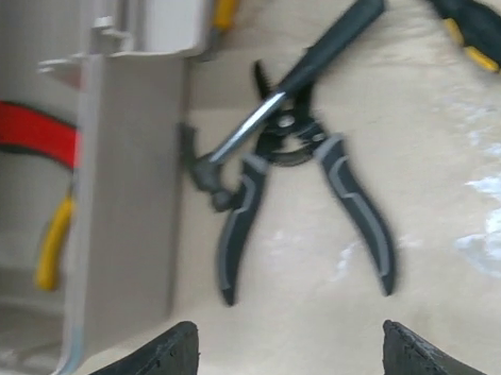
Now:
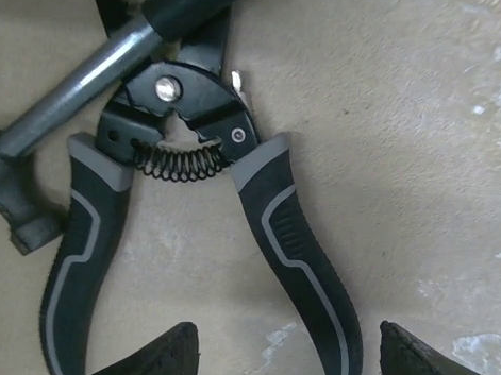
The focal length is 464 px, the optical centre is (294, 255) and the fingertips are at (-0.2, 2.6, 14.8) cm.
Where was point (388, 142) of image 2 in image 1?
[394, 132]
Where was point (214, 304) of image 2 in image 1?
[310, 235]
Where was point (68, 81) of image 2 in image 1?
[242, 124]
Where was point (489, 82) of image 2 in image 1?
[439, 96]
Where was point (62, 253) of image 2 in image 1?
[232, 209]
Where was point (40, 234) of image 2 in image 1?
[223, 198]
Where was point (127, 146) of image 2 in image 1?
[267, 153]
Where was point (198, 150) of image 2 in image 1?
[299, 149]
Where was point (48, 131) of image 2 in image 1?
[231, 149]
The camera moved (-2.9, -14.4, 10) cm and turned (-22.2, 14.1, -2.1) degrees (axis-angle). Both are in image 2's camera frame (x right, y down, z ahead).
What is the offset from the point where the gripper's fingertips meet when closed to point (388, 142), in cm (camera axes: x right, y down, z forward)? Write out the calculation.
Match in image 1: (394, 132)
Lens distortion: small
With the camera's turn undone = (394, 132) rotated by (22.2, -14.1, 2.1) degrees = (294, -86)
Shift in y = -86 - 142 = -228 px
Pixels from centre = -86 - 255 = -341 px
Depth = (focal length × move down - pixels from centre × move ahead) / shift = (464 × (-14.4) - (-341) × 10) / (-228) = (-6681.6 - (-3410)) / (-228) = -3271.6 / (-228) = 14.3 cm
Right of the camera = (x - centre x) × depth / focal length = (388 - 294) × 14.3 / 464 = 2.9 cm
Down from the camera = (y - centre y) × depth / focal length = (142 - 255) × 14.3 / 464 = -3.5 cm
From the fingertips = (right, down, depth) - fingertips = (2.9, -3.5, 14.3) - (-0.2, 2.6, 14.8) = (3.1, -6.1, -0.5) cm
Between the fingers? no
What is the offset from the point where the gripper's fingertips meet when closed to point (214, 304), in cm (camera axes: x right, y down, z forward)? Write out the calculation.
Match in image 1: (310, 235)
Lens distortion: small
With the camera's turn undone = (310, 235) rotated by (22.2, -14.1, 2.1) degrees = (193, 37)
Shift in y = 37 - 304 = -267 px
Pixels from centre = 37 - 255 = -218 px
Depth = (focal length × move down - pixels from centre × move ahead) / shift = (464 × (-14.4) - (-218) × 10) / (-267) = (-6681.6 - (-2180)) / (-267) = -4501.6 / (-267) = 16.9 cm
Right of the camera = (x - centre x) × depth / focal length = (214 - 294) × 16.9 / 464 = -2.9 cm
Down from the camera = (y - centre y) × depth / focal length = (304 - 255) × 16.9 / 464 = 1.8 cm
From the fingertips = (right, down, depth) - fingertips = (-2.9, 1.8, 16.9) - (-0.2, 2.6, 14.8) = (-2.7, -0.8, 2.1) cm
Between the fingers? no
